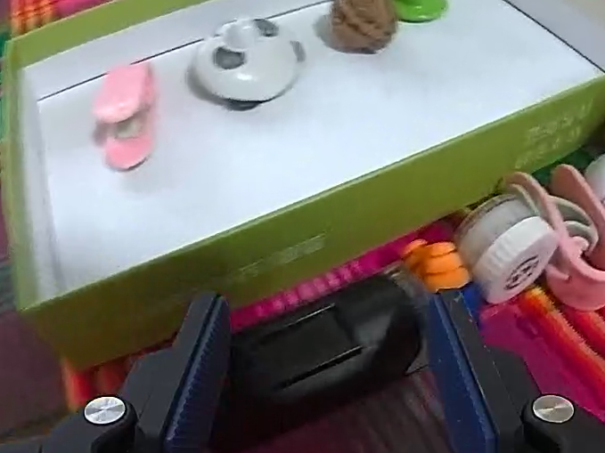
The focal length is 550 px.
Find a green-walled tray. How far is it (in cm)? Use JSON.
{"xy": [294, 246], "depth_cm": 14.3}
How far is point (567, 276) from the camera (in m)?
0.144
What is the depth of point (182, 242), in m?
0.170
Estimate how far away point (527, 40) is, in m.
0.241
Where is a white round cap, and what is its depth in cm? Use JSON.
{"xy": [508, 254], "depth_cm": 13.3}
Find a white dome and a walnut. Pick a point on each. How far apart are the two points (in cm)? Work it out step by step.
White dome: at (245, 69), depth ≈ 20.8 cm
Walnut: at (363, 14), depth ≈ 22.0 cm
Difference in the image plane ≈ 5.3 cm
Depth difference = 22.0 − 20.8 = 1.2 cm
Distance = √(difference in the image plane² + depth difference²) = √(5.3² + 1.2²) = 5.4 cm
